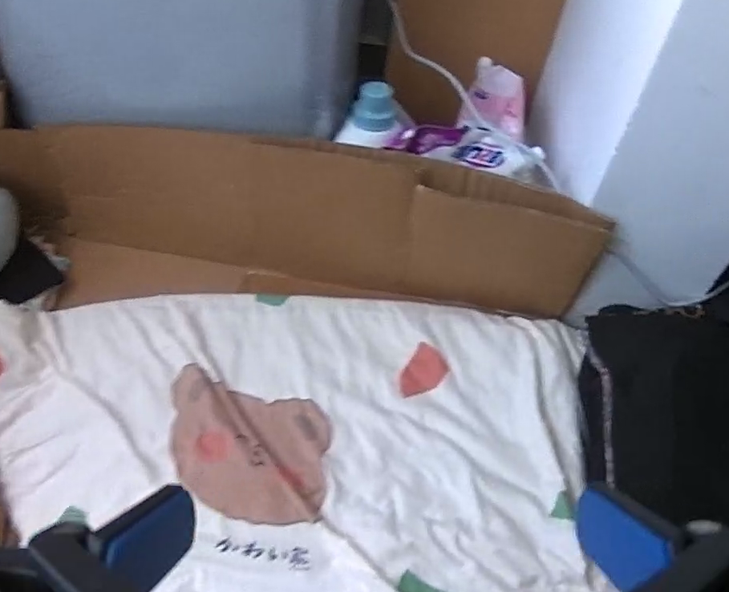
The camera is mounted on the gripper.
Which is nearer to the camera, would you say: the point at <431, 37> or the point at <683, 226>?
Should be the point at <683, 226>.

In three-dimensional space, how far apart are the point at <683, 226> and the point at <412, 18>?
The distance is about 49.0cm.

How far is the point at <412, 18> from where the picture was taken?
Depth: 82.5cm.

How far away from the viewer does the point at <243, 207> sit?
75.7cm, roughly.

Is it the point at <169, 505> or the point at <576, 144> that's closer to the camera?
Going with the point at <169, 505>.

camera to the point at <516, 415> distance pls
Depth: 69.9cm.

